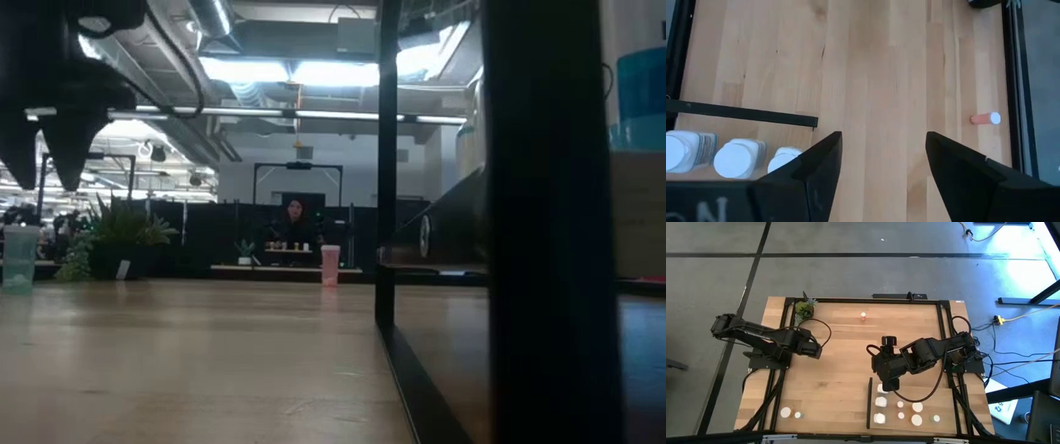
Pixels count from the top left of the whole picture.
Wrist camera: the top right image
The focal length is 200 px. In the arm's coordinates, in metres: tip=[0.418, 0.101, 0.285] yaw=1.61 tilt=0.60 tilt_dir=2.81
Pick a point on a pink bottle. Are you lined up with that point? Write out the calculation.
Pink bottle: at (986, 118)
Going straight down, the gripper lands at: (831, 147)
Offset right in the image ~ 0.334 m
Offset up in the image ~ 0.062 m
Image right, in the arm's axes = (cos(yaw), sin(yaw)) = (cos(1.61), sin(1.61)) = (-0.039, 0.999)
Image up, in the arm's axes = (-sin(yaw), cos(yaw)) = (-0.999, -0.039)
Move = offset right * image right + offset up * image up = 0.334 * (-0.039, 0.999) + 0.062 * (-0.999, -0.039) = (-0.075, 0.331) m
New position = tip + move = (0.418, 0.101) + (-0.075, 0.331) = (0.343, 0.432) m
Length of the move = sqrt((-0.075)**2 + 0.331**2) = 0.339 m
Lined up (within 0.02 m)? 0.339 >= 0.02, so no
